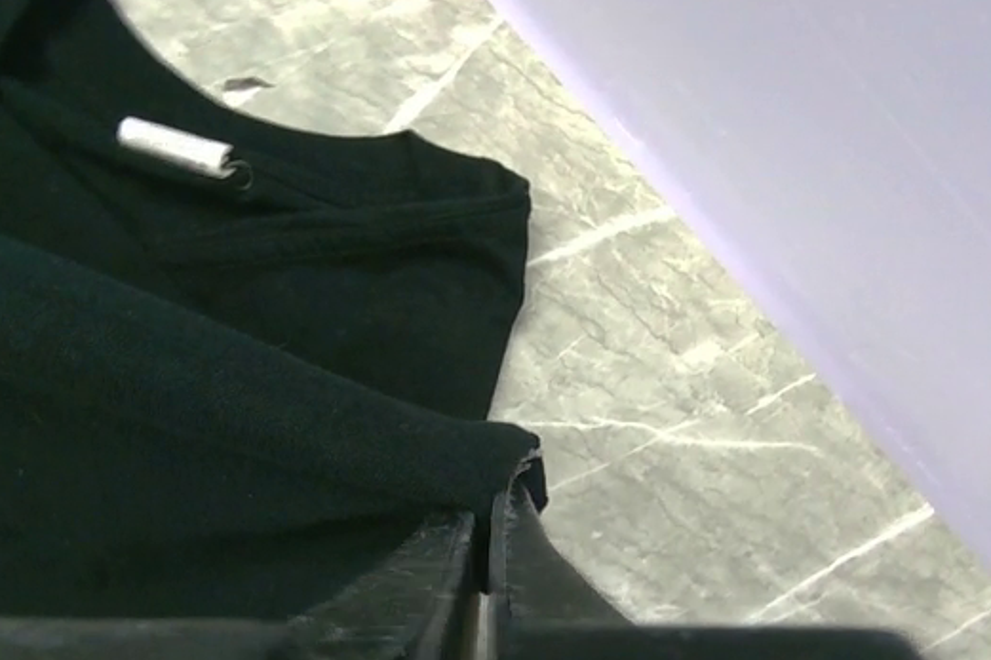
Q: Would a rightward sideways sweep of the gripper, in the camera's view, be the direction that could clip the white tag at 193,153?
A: no
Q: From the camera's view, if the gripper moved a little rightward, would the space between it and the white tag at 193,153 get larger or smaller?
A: larger
